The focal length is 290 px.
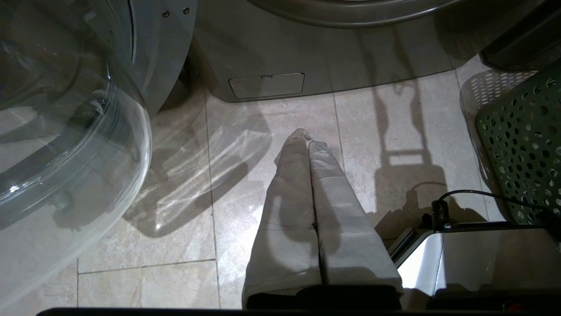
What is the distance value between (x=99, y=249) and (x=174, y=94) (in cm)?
43.7

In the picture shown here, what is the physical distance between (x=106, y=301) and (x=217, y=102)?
57.2cm

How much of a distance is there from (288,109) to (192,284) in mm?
508

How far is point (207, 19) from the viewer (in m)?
0.421

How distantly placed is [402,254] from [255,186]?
1.272 feet

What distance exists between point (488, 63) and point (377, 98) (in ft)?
1.031

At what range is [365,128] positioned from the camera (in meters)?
0.757

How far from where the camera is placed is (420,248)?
0.469 meters

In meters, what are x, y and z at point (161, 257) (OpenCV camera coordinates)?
(-0.303, 0.235, 0.714)

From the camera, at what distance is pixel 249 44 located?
1.612ft

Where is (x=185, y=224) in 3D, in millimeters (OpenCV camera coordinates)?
(-248, 155, 725)

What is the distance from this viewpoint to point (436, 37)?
55.7 centimetres

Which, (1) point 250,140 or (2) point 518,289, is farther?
(1) point 250,140

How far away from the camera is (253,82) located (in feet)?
2.098

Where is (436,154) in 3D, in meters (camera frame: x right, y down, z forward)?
(0.399, -0.024, 0.741)

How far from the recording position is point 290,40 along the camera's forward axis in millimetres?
495

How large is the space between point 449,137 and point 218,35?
0.626m

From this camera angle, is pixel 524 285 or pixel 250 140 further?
pixel 250 140

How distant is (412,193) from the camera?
0.728 m

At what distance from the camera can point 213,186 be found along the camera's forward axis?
738mm
